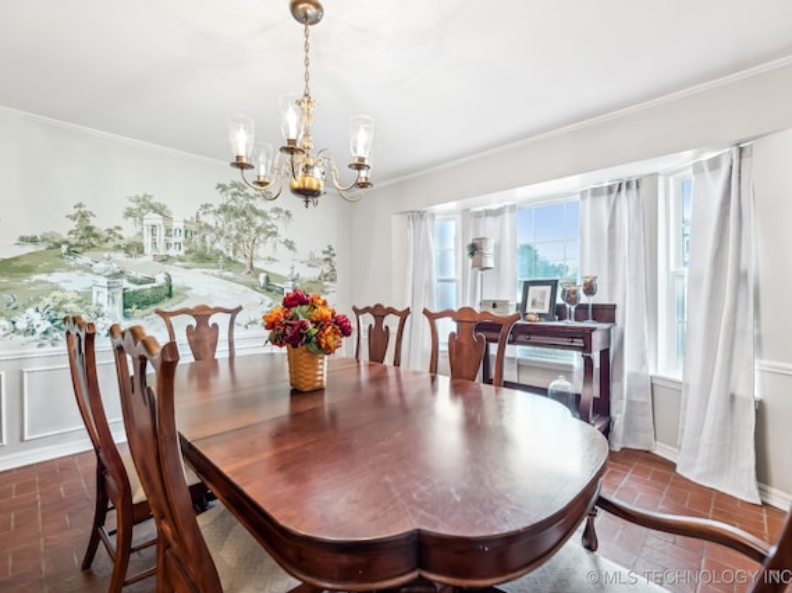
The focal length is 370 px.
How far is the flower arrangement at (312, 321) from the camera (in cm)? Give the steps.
Edges: (262, 323), (351, 323)
Real size ≈ 39.3 cm
Size in pixels = 351 - 262 = 89 px
Depth = focal length * real size / size in pixels = 370 * 39.3 / 89 = 163.4 cm
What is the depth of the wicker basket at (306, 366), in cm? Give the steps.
Edges: (303, 346), (303, 392)
Real size ≈ 20.6 cm
Size in pixels = 392 - 346 = 46 px
Depth = focal length * real size / size in pixels = 370 * 20.6 / 46 = 165.7 cm
